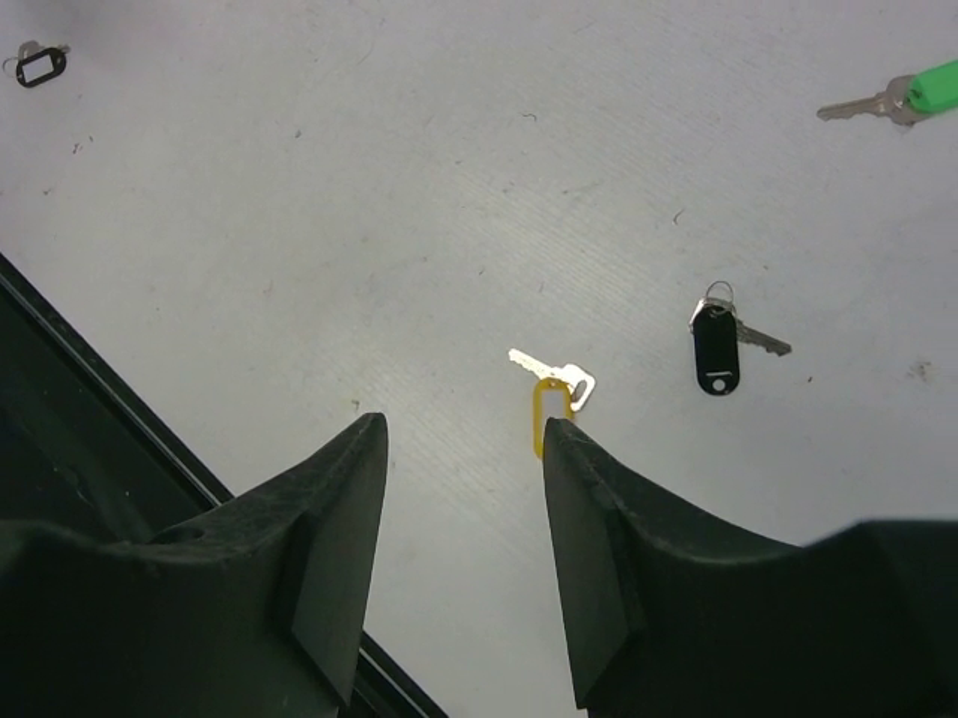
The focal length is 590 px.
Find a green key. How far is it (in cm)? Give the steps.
Location: (933, 90)
Opposite edges: (932, 69), (932, 112)
Apparent size = 112 − 69 = 43 px
True size ≈ 2.2 cm
Depth = focal length × true size / apparent size = 590 × 2.2 / 43 = 30.2 cm
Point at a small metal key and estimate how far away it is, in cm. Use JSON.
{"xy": [571, 374], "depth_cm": 34.0}
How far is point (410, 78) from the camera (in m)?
0.382
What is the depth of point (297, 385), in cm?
39.2
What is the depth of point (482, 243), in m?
0.362
